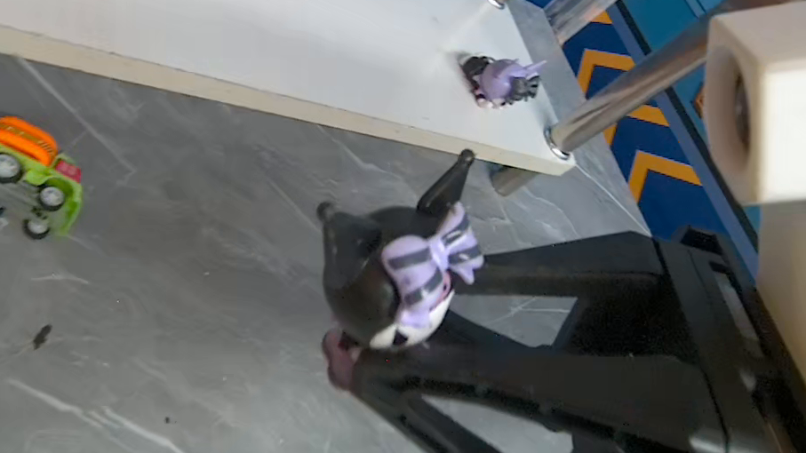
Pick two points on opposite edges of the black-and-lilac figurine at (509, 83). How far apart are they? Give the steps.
Real span ~ 5.1 cm
Endpoints: (469, 80), (539, 86)
Span in the image = sqrt((539 - 469)**2 + (86 - 80)**2) = 70 px
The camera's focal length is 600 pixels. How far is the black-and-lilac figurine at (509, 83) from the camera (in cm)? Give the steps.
Depth = focal length * real span / span in the image = 600 * 5.1 / 70 = 43.7 cm
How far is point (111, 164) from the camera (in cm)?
32.0
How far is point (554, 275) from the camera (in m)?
0.167
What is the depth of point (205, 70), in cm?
30.3
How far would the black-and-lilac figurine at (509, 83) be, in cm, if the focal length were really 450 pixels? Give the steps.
Depth = focal length * real span / span in the image = 450 * 5.1 / 70 = 32.8 cm
